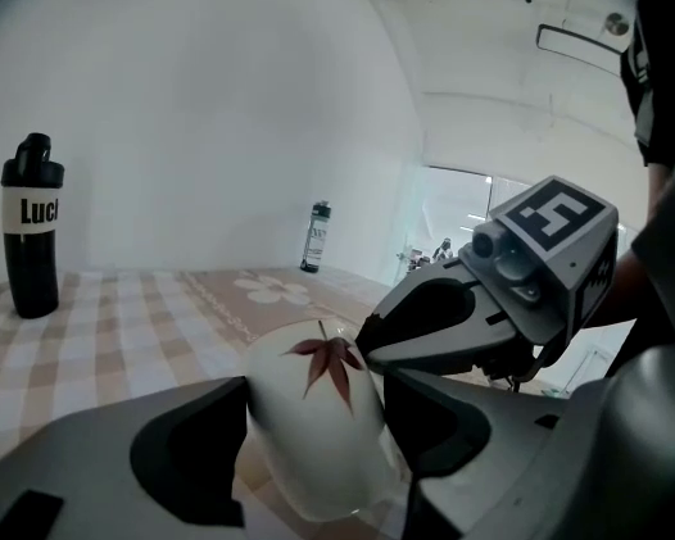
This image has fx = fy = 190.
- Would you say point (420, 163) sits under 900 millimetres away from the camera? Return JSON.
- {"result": false}
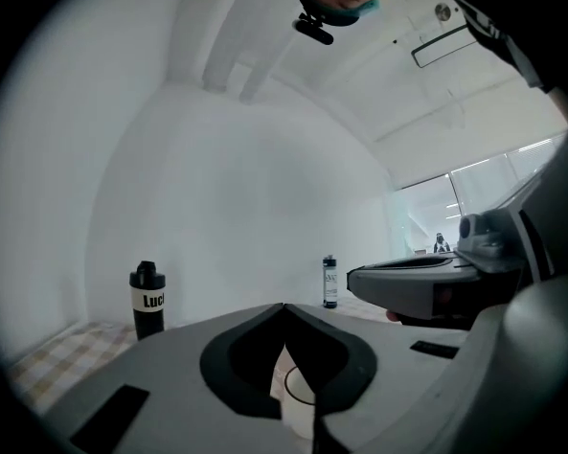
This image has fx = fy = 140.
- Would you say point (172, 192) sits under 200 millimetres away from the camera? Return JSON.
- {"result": false}
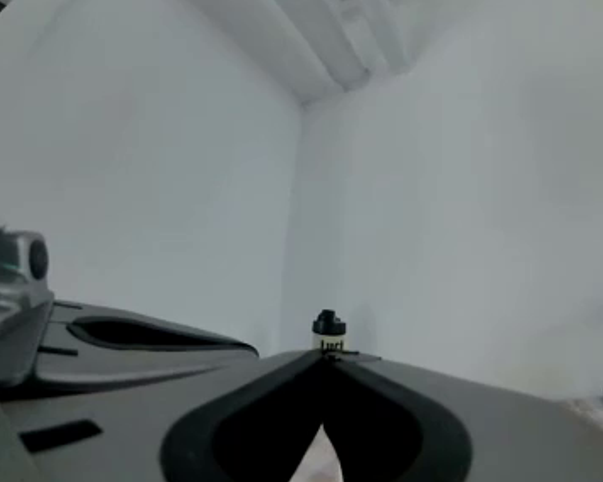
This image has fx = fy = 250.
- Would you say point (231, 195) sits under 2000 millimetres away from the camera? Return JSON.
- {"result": true}
